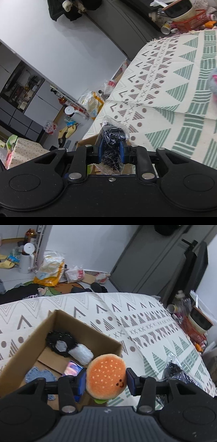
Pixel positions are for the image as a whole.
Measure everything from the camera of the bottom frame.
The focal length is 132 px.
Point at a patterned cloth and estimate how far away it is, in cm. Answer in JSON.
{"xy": [82, 310], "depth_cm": 39.8}
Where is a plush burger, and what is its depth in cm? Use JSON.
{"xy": [106, 377], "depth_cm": 12.4}
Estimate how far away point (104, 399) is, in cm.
12.3
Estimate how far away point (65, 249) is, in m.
0.980
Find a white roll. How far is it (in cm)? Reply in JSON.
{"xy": [81, 354], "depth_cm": 26.5}
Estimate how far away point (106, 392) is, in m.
0.121
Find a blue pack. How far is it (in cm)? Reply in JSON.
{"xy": [73, 369], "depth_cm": 24.6}
